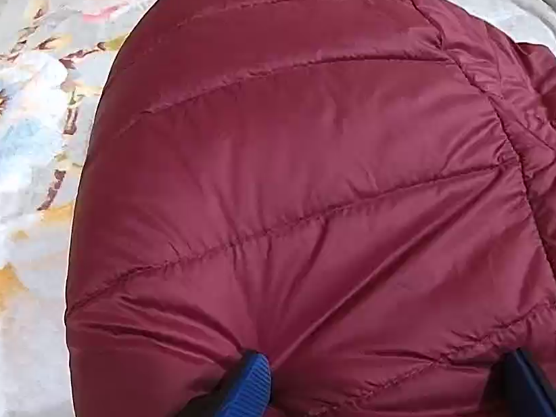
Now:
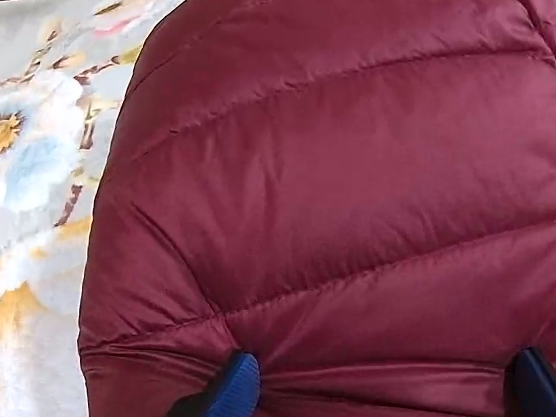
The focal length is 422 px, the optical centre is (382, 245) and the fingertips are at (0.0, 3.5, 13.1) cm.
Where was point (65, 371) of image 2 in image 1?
[48, 354]
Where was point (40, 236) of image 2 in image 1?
[22, 219]
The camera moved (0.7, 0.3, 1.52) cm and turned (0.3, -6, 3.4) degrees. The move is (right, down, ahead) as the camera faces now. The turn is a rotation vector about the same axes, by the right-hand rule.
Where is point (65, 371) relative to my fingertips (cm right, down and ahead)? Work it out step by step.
Match in image 1: (48, 354)
Lens distortion: too large to triangulate
Depth: about 13.6 cm
Right of the camera: about -13.6 cm
Down from the camera: about 5.4 cm
Offset = (right, down, depth) - fingertips = (-13.6, 5.4, 13.6) - (0.0, 3.5, 13.1) = (-13.6, 1.9, 0.5) cm
Is that point where the fingertips would close? no
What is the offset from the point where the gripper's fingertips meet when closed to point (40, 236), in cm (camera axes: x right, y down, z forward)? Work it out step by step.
Match in image 1: (22, 219)
Lens distortion: too large to triangulate
Depth: about 17.6 cm
Right of the camera: about -19.0 cm
Down from the camera: about -0.5 cm
Offset = (right, down, depth) - fingertips = (-19.0, -0.5, 17.6) - (0.0, 3.5, 13.1) = (-19.0, -4.0, 4.5) cm
Is that point where the fingertips would close? no
